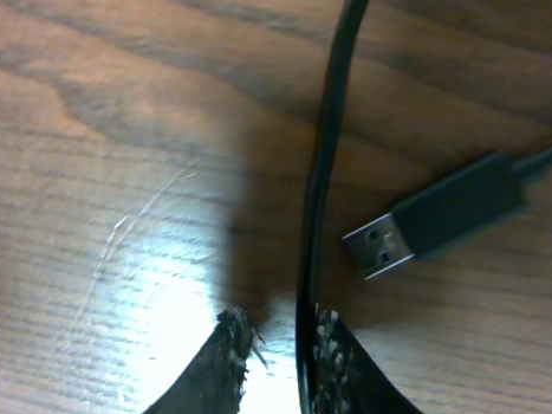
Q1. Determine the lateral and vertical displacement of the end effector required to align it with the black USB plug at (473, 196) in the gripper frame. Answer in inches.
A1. right: 1.9, up: 1.4

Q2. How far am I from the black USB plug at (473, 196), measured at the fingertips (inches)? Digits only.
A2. 2.4

